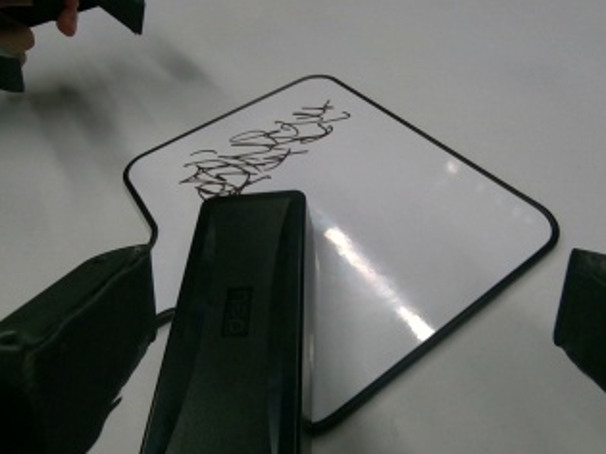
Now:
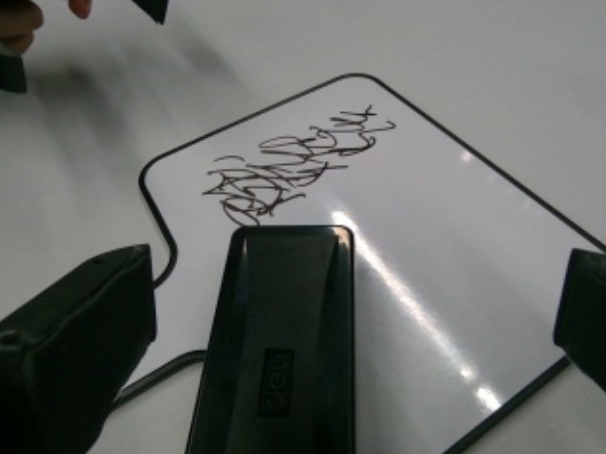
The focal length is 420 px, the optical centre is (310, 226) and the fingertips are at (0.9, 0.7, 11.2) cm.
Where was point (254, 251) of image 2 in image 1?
[220, 215]
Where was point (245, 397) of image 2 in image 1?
[210, 324]
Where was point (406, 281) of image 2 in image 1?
[358, 240]
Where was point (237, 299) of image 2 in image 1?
[205, 252]
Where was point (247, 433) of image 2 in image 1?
[211, 351]
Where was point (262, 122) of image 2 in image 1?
[233, 120]
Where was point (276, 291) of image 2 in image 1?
[237, 244]
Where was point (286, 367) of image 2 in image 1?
[246, 300]
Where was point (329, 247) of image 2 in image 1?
[284, 206]
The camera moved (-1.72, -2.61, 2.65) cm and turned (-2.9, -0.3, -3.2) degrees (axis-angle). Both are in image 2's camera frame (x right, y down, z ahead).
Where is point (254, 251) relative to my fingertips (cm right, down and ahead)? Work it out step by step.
Match in image 1: (220, 215)
Lens distortion: small
Without the rotation = (220, 215) rotated by (2.9, 0.3, 3.2) degrees = (223, 189)
Disparity in y = 189 − 251 = -62 px
Pixels from centre = 189 − 226 = -37 px
Depth = (focal length × move down − pixels from centre × move ahead) ÷ disparity = (420 × (-2.61) − (-37) × 2.65) ÷ (-62) = (-1096.2 − (-98.05)) ÷ (-62) = -998.15 ÷ (-62) = 16.1 cm
Right of the camera = (x − centre x) × depth ÷ focal length = (254 − 310) × 16.1 ÷ 420 = -2.1 cm
Down from the camera = (y − centre y) × depth ÷ focal length = (251 − 226) × 16.1 ÷ 420 = 1.0 cm
From the fingertips = (right, down, depth) − fingertips = (-2.1, 1.0, 16.1) − (0.9, 0.7, 11.2) = (-3.0, 0.3, 4.9) cm
Between the fingers? no
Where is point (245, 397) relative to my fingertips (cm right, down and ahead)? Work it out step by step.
Match in image 1: (210, 324)
Lens distortion: small
Without the rotation = (210, 324) rotated by (2.9, 0.3, 3.2) degrees = (209, 296)
Disparity in y = 296 − 397 = -101 px
Pixels from centre = 296 − 226 = 70 px
Depth = (focal length × move down − pixels from centre × move ahead) ÷ disparity = (420 × (-2.61) − 70 × 2.65) ÷ (-101) = (-1096.2 − 185.5) ÷ (-101) = -1281.7 ÷ (-101) = 12.7 cm
Right of the camera = (x − centre x) × depth ÷ focal length = (245 − 310) × 12.7 ÷ 420 = -2.0 cm
Down from the camera = (y − centre y) × depth ÷ focal length = (397 − 226) × 12.7 ÷ 420 = 5.2 cm
From the fingertips = (right, down, depth) − fingertips = (-2.0, 5.2, 12.7) − (0.9, 0.7, 11.2) = (-2.9, 4.5, 1.5) cm
Between the fingers? no
